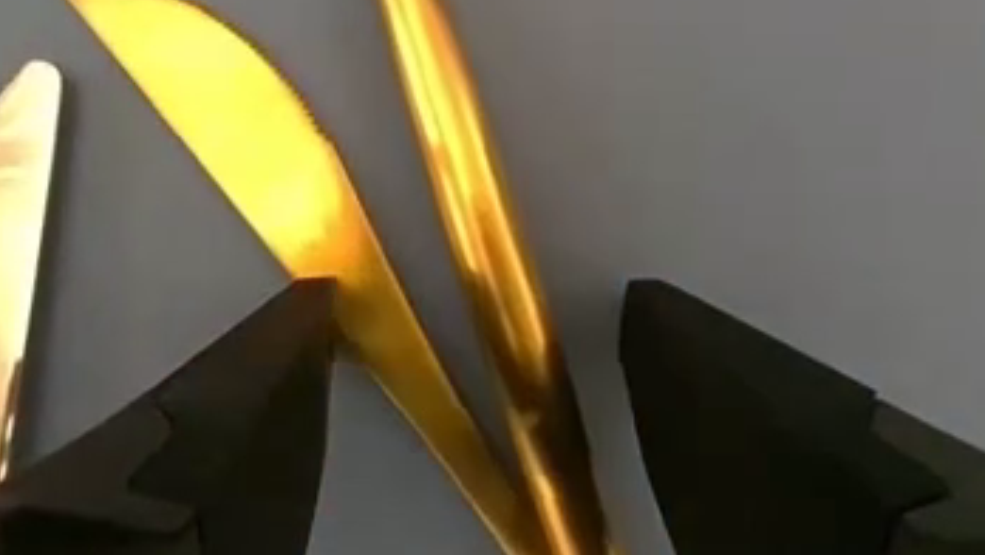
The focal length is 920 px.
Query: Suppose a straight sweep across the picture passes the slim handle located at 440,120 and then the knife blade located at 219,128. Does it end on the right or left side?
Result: left
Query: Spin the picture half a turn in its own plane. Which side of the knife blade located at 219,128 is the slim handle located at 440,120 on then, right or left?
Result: left
